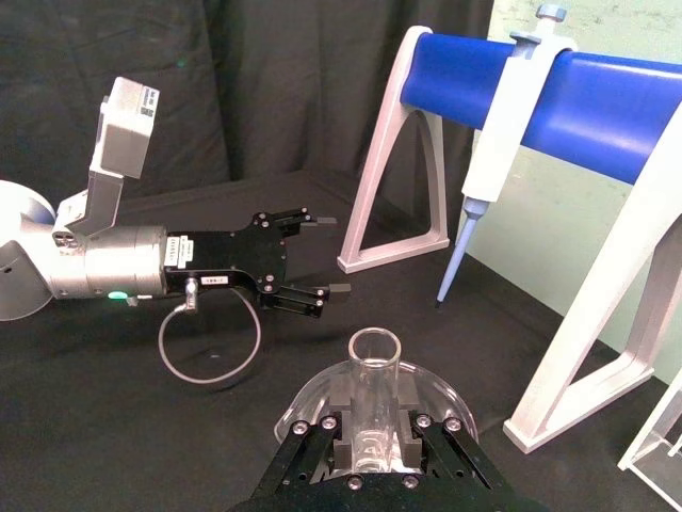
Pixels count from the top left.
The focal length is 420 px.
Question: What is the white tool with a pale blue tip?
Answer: A pipette

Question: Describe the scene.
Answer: A black gripper in the foreground holds a clear, open-topped tube above a round, clear dish on a dark surface. Another robot arm with a black gripper reaches in from the left, and a pipette hangs from a blue bar on white supports at the right. Dark curtains and a pale green panel form the background.

Question: Who's farther from the camera here, the tube at <373, 389> or the spot at <79, 473>? Reply in plain English.
Answer: Of the tube at <373, 389> and the spot at <79, 473>, the one with the larger depth is the spot at <79, 473>.

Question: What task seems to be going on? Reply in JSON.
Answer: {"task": "handling a clear glass tube with a robot gripper in a lab-style setup"}

Question: Please report the distance between the lens and the spot at <76, 47>. Report lengths in meters. A rough figure will do. Reply in plain English.
Answer: The camera sees the spot at <76, 47> at a depth of 0.57 meters.

Question: What is the distance between the camera and the spot at <292, 22>? Report lengths in meters. A rough figure will do. Reply in plain English.
Answer: The depth of the spot at <292, 22> is 0.67 meters.

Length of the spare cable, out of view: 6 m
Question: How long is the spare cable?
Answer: The spare cable is 6 m long.

Question: The spot at <577, 335> or the spot at <415, 465>, which one's closer? Reply in plain English.
Answer: Of the spot at <415, 465> and the spot at <577, 335>, nearest the camera position is the spot at <415, 465>.

